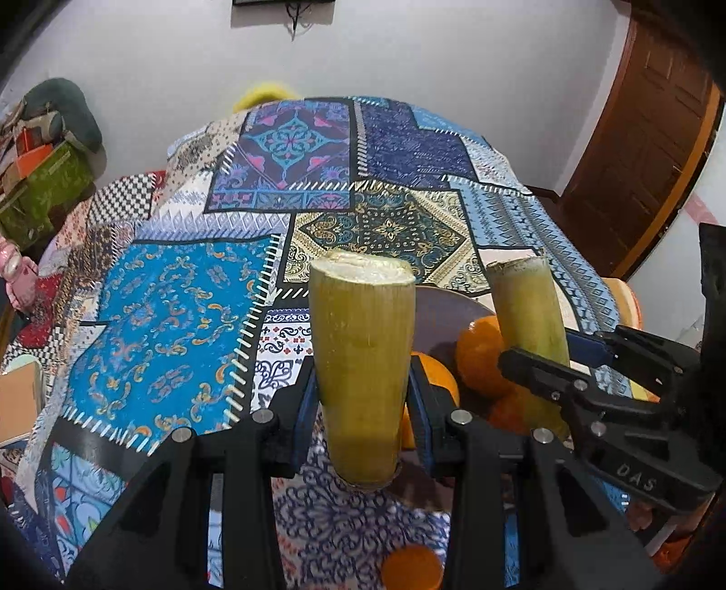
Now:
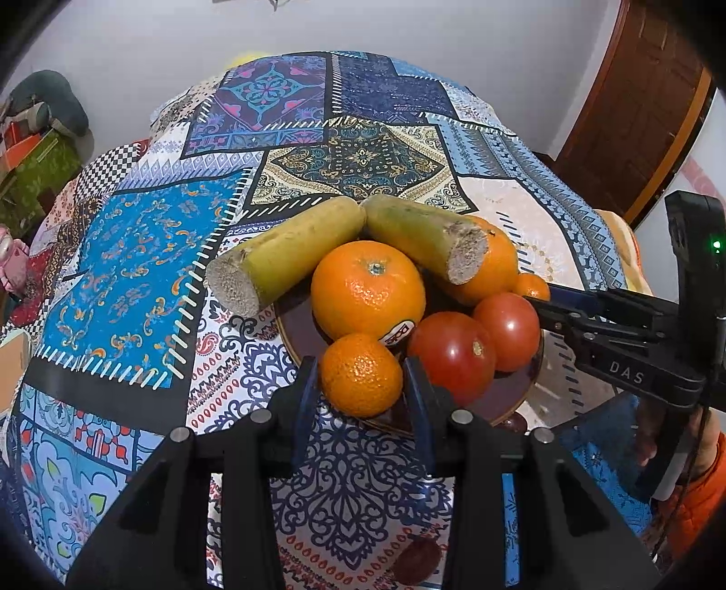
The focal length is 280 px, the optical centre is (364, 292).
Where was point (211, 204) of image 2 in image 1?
[241, 275]
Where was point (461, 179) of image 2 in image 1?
[481, 252]
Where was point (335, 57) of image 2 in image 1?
[357, 105]
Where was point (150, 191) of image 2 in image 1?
[173, 245]
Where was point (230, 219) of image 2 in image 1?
[264, 297]
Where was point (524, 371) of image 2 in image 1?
hidden
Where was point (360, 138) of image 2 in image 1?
[386, 206]
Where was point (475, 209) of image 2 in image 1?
hidden
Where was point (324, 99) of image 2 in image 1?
[349, 157]
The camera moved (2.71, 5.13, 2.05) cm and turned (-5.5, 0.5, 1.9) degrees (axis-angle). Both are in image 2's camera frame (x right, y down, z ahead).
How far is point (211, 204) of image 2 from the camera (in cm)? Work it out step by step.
In image 1: (241, 275)
Lens distortion: too large to triangulate
Estimated depth: about 25.1 cm
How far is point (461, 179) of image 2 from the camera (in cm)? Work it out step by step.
In image 1: (481, 252)
Lens distortion: too large to triangulate
Estimated depth: about 31.2 cm
